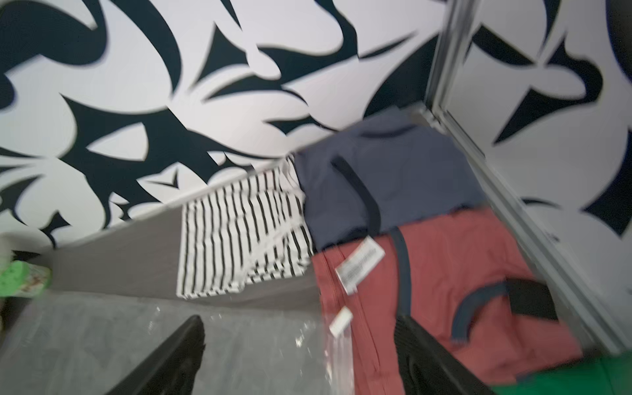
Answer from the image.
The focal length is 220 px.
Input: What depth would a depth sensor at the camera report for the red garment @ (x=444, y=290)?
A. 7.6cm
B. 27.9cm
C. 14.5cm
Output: B
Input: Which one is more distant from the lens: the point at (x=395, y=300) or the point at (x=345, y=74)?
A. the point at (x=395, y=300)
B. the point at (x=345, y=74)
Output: B
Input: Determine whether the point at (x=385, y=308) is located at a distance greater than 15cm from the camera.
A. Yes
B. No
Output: A
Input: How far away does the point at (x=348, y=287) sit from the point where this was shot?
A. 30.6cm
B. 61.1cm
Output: A
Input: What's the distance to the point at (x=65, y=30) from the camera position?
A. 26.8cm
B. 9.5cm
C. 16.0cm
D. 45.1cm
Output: A
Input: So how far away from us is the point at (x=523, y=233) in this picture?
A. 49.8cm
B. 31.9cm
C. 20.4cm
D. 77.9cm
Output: B
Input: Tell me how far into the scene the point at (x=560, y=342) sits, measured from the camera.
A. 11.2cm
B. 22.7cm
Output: B
